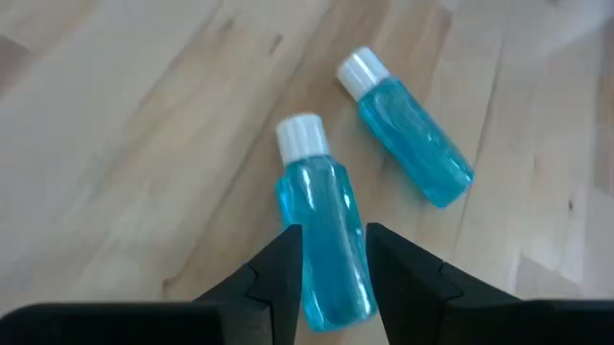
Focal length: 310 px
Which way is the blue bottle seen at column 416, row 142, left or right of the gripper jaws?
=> right
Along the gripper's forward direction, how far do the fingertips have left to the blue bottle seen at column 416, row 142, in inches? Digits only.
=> 2.2
